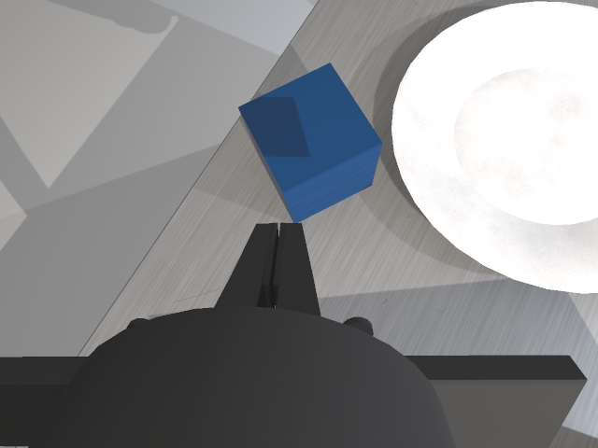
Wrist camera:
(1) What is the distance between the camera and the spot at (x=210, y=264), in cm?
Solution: about 24.9 centimeters
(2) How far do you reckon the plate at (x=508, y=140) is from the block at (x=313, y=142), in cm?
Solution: about 14.3 centimeters
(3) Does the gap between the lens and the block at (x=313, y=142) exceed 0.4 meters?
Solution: no
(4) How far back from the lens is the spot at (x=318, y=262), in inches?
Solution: about 9.5 inches
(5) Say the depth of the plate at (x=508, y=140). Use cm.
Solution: about 25.0 centimeters
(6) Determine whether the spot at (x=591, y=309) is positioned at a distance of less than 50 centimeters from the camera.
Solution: yes
